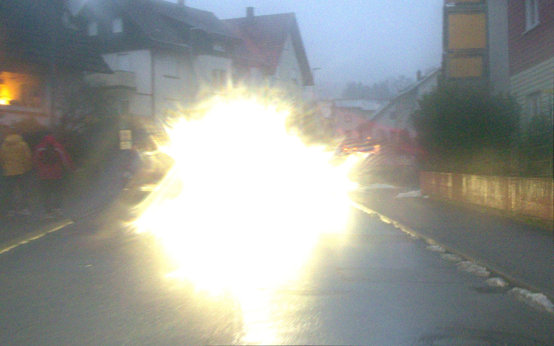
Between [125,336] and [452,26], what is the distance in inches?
1193

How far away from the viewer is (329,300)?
33.6 feet

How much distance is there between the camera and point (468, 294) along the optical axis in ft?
35.4

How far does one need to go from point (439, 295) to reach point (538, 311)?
1.38 m

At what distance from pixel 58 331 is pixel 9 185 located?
40.1ft

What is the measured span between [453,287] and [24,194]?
35.9ft

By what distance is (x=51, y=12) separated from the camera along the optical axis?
34839 millimetres

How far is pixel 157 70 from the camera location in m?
62.4

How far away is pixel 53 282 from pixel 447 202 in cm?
1614

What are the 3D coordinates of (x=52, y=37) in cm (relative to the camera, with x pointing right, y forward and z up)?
(-750, 3326, 443)

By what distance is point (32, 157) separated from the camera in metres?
19.7

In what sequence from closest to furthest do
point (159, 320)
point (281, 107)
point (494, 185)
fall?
point (159, 320), point (494, 185), point (281, 107)

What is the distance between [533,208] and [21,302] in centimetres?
1136

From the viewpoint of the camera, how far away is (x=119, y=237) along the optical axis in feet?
56.0

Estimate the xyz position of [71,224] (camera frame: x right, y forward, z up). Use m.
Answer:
(-3.91, 19.01, -1.06)

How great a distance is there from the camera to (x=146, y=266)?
12618 mm

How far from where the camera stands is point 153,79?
62533 mm

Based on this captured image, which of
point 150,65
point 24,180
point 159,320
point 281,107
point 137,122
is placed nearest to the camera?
point 159,320

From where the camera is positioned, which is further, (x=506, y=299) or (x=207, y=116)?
(x=207, y=116)

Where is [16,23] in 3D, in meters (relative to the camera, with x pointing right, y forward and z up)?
(-8.57, 32.71, 4.81)

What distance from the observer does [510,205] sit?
2004cm

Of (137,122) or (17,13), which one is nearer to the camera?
(17,13)

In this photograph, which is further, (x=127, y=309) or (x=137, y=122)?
(x=137, y=122)
